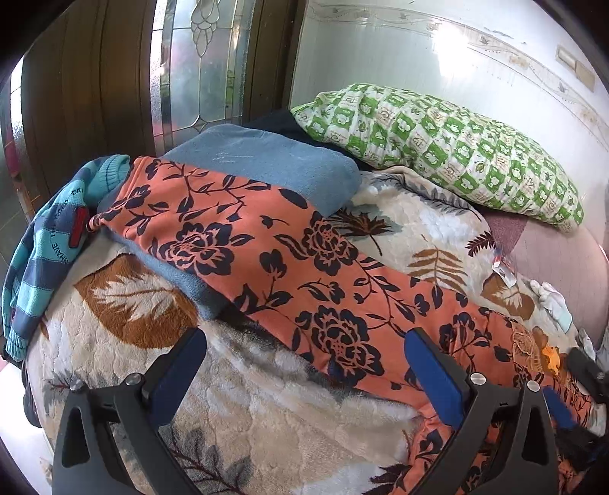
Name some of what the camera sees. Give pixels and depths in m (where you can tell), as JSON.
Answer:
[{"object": "leaf-patterned blanket", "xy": [267, 419], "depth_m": 0.134}, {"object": "striped teal sweater", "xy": [46, 248]}, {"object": "folded blue towel", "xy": [274, 164], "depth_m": 0.281}, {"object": "packet", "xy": [504, 274]}, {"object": "green checked pillow", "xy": [449, 149], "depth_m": 0.309}]

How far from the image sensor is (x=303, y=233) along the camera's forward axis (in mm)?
223

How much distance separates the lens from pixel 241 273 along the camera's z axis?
0.549 ft

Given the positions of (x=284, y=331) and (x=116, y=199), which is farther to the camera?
(x=116, y=199)

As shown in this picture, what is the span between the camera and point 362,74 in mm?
644

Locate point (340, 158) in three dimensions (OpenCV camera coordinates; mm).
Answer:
(58, -161, 337)

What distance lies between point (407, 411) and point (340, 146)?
0.391 meters

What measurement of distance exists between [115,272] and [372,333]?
0.872 ft

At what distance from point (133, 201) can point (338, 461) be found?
282mm

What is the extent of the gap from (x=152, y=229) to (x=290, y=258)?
127 mm

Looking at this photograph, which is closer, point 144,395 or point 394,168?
point 144,395

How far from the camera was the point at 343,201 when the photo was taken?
0.324 m

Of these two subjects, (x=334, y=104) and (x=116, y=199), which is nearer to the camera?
(x=116, y=199)

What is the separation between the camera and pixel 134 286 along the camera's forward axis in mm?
183

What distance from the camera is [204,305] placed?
0.162 metres

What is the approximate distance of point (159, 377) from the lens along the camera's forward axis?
6.7 cm

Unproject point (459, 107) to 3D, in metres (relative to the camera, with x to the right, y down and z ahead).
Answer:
(0.351, -0.349, 0.350)

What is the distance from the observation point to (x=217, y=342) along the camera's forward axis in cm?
17.2
